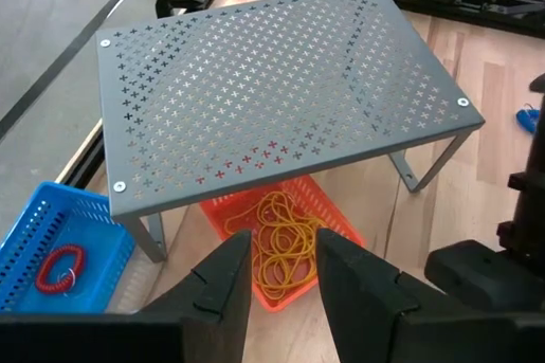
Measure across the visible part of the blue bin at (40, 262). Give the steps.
Real span ≈ 11.6 cm
Opposite edges: (5, 238), (107, 305)
Span in pixels = sqrt((107 - 5)^2 + (305 - 238)^2) = 122 px
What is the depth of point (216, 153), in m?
0.28
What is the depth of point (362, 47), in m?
0.33
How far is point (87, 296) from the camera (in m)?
0.35
